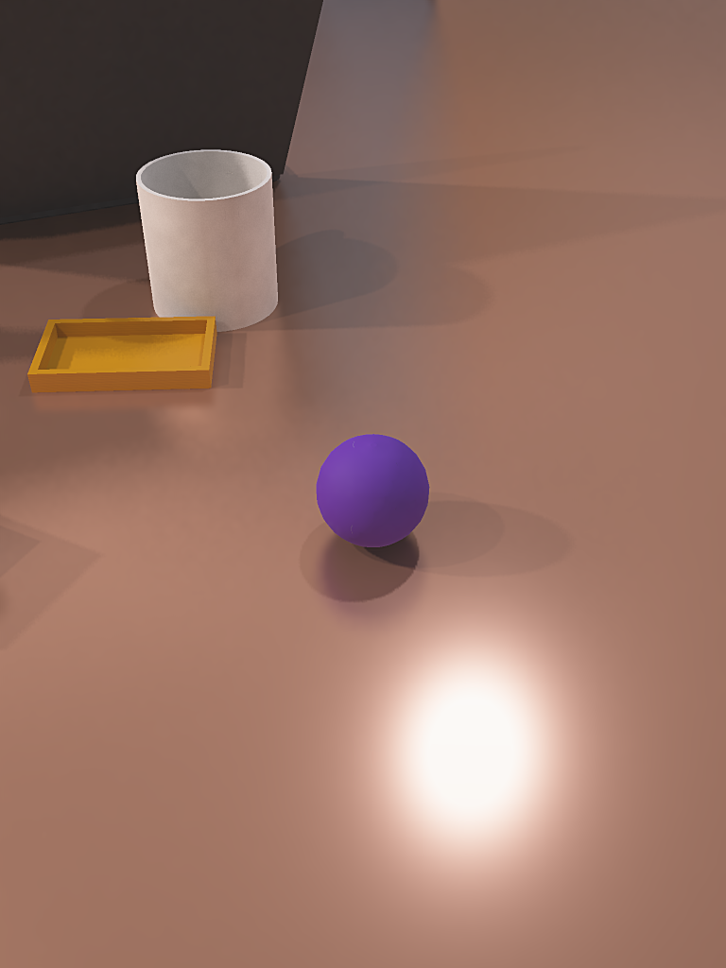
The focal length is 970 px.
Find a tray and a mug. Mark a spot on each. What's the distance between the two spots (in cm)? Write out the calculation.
Tray: at (125, 354), depth ≈ 63.4 cm
Mug: at (210, 236), depth ≈ 62.1 cm
Offset in the image plane ≈ 9.4 cm
Depth offset = 63.4 − 62.1 = 1.3 cm
Straight-line distance = √(offset in the image plane² + depth offset²) = √(9.4² + 1.3²) = 9.5 cm
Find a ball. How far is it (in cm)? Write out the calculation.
Pixel: (372, 491)
Edge pixels: (372, 434), (372, 546)
Apparent size = 546 − 434 = 112 px
Real size ≈ 5.5 cm
Depth = focal length × real size / apparent size = 970 × 5.5 / 112 = 47.6 cm
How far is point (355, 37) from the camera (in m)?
1.247
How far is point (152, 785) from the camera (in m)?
0.387
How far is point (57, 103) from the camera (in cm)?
69.5
